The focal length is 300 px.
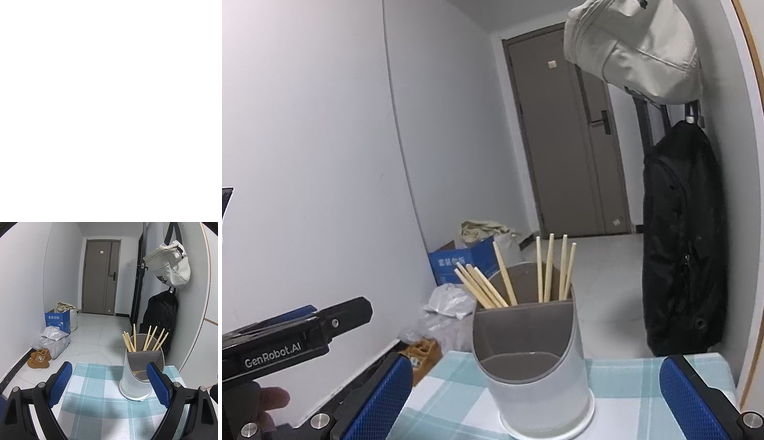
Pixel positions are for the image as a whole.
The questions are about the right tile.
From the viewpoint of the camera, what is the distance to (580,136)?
2426mm

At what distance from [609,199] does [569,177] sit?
0.404 m

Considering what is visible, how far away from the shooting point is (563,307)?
0.274 metres

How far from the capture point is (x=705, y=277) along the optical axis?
391 millimetres

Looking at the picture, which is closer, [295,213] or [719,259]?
[719,259]

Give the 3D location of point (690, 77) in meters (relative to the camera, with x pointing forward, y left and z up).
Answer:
(0.317, -0.260, 0.216)

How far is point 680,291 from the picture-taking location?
0.417 metres

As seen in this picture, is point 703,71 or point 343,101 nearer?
point 703,71

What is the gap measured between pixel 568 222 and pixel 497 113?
1183 millimetres

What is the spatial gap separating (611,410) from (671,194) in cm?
32.6

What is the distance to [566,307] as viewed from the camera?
27.2 centimetres

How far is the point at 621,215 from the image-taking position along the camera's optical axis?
242.0cm

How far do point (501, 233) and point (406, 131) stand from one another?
80.1 centimetres

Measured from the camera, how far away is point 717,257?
15.27 inches

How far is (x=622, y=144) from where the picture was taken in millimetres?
2264

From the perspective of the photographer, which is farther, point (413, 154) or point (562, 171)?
point (562, 171)

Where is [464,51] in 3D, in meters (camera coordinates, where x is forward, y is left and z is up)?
(2.111, 0.274, 1.358)
